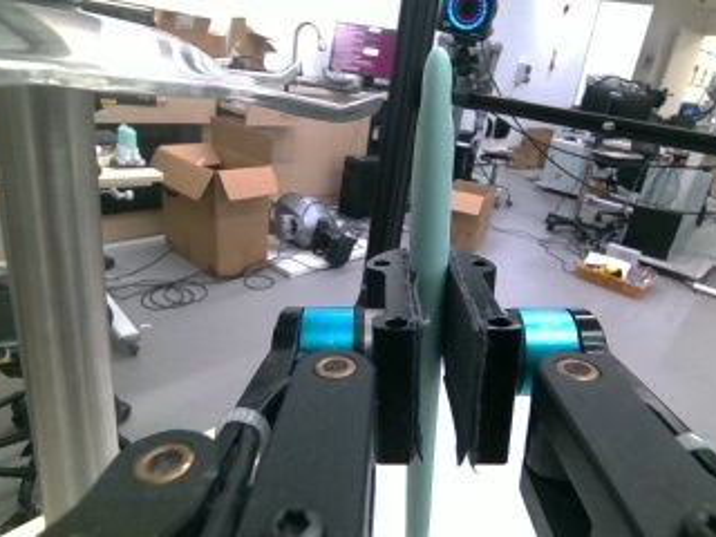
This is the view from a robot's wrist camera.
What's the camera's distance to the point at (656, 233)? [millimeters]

3046

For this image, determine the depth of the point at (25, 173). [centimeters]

10.3

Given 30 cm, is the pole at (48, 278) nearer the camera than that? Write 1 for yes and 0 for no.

1

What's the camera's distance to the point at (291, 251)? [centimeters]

250.5

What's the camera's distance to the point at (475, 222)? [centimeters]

283.4

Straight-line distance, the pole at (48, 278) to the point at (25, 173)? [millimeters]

24

